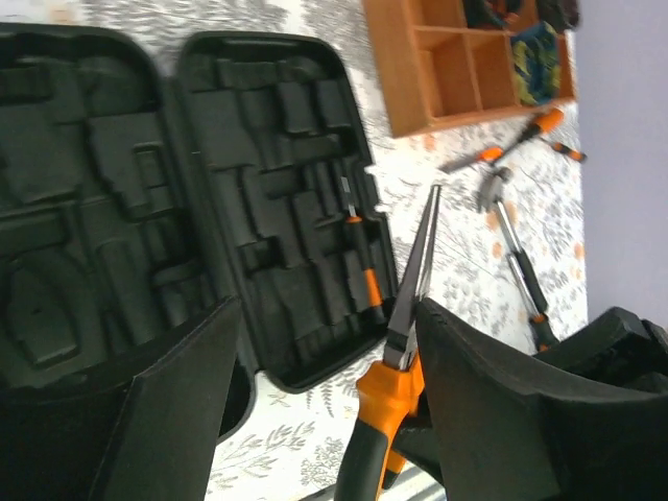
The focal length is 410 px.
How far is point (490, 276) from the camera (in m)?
0.506
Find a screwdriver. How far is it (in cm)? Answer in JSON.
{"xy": [353, 221], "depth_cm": 34.0}
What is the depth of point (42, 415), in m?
0.049
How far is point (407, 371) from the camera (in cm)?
15.8
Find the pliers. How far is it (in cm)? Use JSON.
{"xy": [390, 388], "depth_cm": 15.4}
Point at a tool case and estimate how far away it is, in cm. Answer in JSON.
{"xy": [161, 197], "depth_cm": 24.8}
